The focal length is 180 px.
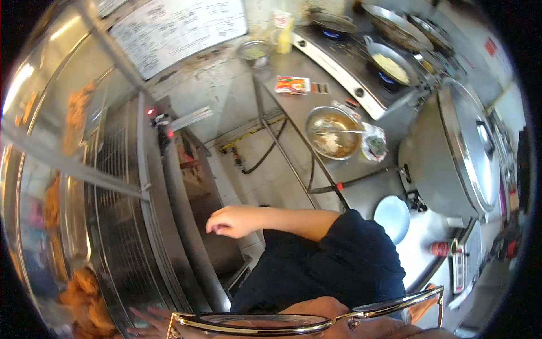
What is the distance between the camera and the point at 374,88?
575mm

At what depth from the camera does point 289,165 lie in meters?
1.32

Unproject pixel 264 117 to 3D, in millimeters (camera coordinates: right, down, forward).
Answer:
(1, -447, 1419)

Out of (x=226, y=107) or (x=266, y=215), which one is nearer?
(x=266, y=215)

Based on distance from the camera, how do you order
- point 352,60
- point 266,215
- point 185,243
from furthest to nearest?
point 352,60
point 185,243
point 266,215

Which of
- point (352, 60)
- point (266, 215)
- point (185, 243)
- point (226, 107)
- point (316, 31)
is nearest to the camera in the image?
point (266, 215)

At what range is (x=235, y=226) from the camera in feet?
1.12

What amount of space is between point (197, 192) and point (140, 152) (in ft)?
1.76

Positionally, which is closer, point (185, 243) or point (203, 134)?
point (185, 243)

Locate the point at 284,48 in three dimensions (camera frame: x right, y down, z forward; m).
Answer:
(0.109, -0.666, 0.777)

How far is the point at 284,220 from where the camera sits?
0.35 m

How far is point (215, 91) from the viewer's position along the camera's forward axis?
981mm

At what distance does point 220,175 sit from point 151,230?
3.355 feet

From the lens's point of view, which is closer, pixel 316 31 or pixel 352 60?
pixel 352 60

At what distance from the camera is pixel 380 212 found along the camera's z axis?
522 mm

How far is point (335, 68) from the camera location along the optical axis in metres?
0.64

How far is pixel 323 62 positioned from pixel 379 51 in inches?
11.54

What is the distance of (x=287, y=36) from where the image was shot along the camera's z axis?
0.70 meters

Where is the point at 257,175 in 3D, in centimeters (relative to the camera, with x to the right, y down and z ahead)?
(-5.5, 3.6, 140.6)

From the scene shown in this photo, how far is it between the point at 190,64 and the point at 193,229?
2.594ft

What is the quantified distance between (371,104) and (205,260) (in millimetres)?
892

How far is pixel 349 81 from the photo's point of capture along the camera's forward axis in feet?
2.06

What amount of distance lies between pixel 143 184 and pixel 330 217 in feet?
1.76
